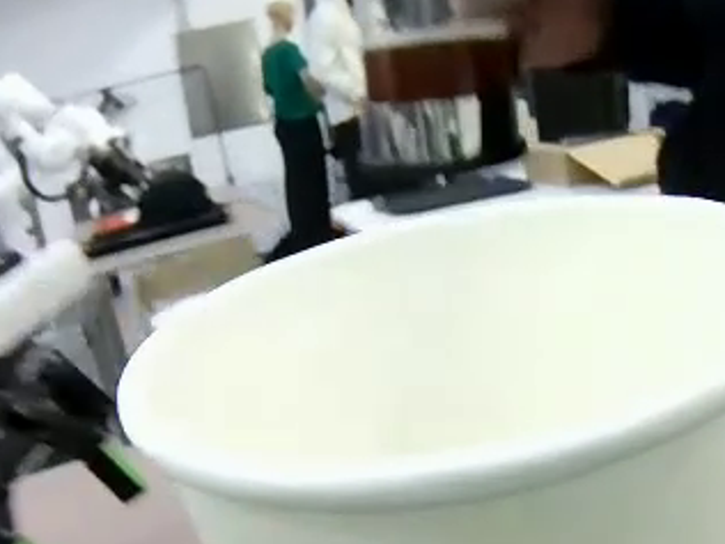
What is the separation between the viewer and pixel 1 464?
41.7 centimetres

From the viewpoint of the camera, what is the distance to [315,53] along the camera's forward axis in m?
4.25

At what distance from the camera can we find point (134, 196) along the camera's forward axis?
7.274 ft

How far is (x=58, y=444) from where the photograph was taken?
0.47 meters

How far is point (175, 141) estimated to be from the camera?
617.3 cm

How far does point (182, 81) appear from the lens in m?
6.11

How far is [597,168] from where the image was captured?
5.551 ft

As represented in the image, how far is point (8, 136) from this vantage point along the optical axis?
2.23 m

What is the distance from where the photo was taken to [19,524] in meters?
0.71
